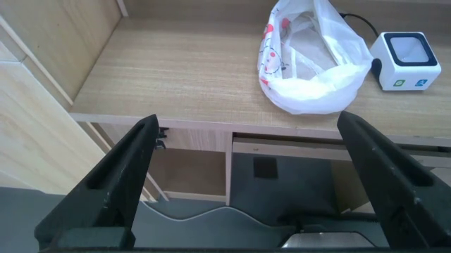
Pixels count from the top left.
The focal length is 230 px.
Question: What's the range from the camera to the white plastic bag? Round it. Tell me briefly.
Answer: Roughly 52 cm.

